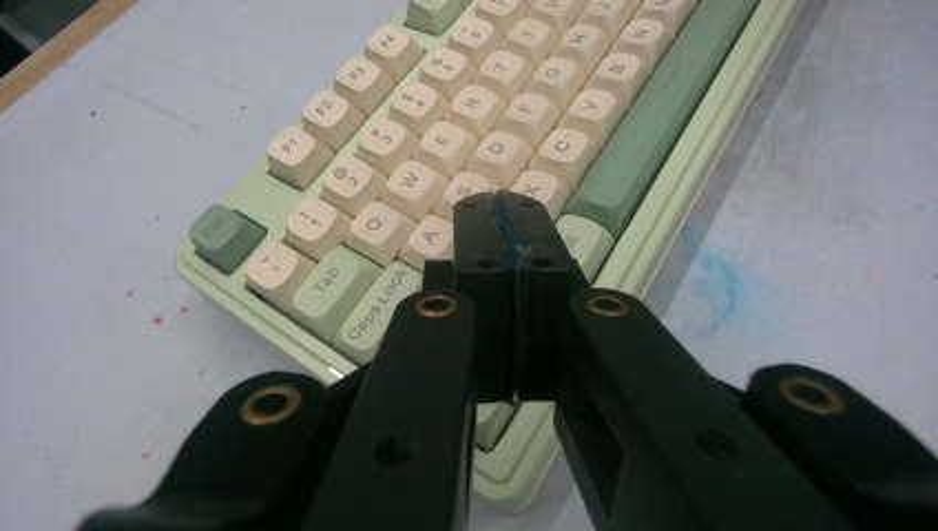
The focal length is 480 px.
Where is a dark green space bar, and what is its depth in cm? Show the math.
Position in the image: (616, 182)
Edges: (643, 95), (687, 121)
Size in the image = sqrt((687 - 643)^2 + (121 - 95)^2) = 51 px
True size ≈ 1.6 cm
Distance = focal length * true size / size in the image = 480 * 1.6 / 51 = 15.1 cm
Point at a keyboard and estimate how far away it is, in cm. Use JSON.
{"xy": [567, 102], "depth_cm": 16.5}
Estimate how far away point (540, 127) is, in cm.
16.0
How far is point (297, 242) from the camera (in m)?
0.15
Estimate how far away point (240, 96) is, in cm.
25.6
